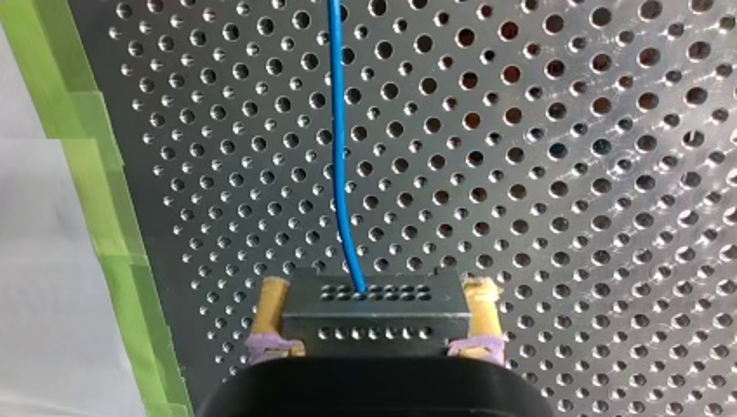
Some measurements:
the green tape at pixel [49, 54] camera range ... 30.7 cm
